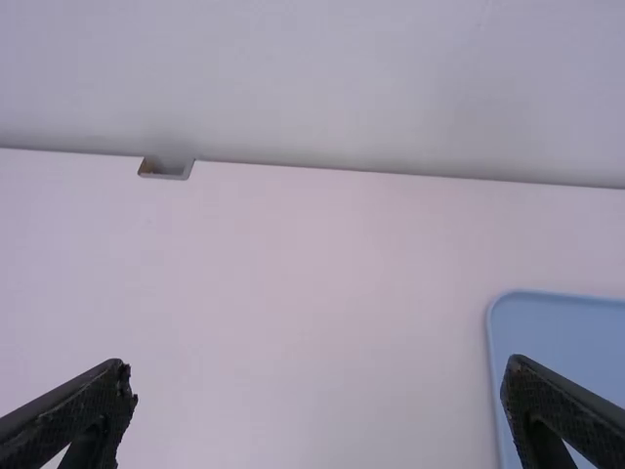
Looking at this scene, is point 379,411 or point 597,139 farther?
point 597,139

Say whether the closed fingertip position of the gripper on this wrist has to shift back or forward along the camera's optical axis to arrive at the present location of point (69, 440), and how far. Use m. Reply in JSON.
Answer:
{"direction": "back", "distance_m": 0.021}

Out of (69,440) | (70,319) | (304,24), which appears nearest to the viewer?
(69,440)

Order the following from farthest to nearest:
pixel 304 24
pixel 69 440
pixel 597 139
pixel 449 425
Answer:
1. pixel 597 139
2. pixel 304 24
3. pixel 449 425
4. pixel 69 440

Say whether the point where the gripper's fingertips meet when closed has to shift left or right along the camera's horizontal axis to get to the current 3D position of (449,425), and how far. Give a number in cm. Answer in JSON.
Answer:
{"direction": "right", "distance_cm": 10.9}

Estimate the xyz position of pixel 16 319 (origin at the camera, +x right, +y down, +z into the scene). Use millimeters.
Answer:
(-287, 77, 365)

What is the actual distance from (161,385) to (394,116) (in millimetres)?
345

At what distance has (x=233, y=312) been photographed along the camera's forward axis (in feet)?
1.19

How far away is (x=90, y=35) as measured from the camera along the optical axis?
0.37m

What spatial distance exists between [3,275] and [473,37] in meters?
0.51

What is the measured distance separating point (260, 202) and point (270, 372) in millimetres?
186

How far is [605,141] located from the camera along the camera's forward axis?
395mm

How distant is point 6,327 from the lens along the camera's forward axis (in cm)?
36.1

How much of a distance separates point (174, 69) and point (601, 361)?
1.594 feet

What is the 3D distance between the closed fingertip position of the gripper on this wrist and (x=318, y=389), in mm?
248

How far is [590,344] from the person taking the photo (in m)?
0.33

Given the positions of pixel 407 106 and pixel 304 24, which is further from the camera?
pixel 407 106

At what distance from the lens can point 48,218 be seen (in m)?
0.43

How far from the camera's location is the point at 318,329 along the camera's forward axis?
35.2 centimetres

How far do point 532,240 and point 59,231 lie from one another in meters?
0.51

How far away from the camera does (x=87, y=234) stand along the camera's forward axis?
0.41 m

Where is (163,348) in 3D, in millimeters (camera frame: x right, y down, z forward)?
(-137, 99, 347)

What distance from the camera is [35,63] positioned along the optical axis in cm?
40.8

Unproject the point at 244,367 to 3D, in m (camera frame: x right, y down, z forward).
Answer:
(-0.061, 0.113, 0.336)

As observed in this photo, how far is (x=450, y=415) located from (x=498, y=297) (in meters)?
0.12

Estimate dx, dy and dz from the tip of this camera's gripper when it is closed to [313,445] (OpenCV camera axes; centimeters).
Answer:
(0.0, 12.9, 20.8)

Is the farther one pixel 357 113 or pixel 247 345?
pixel 357 113
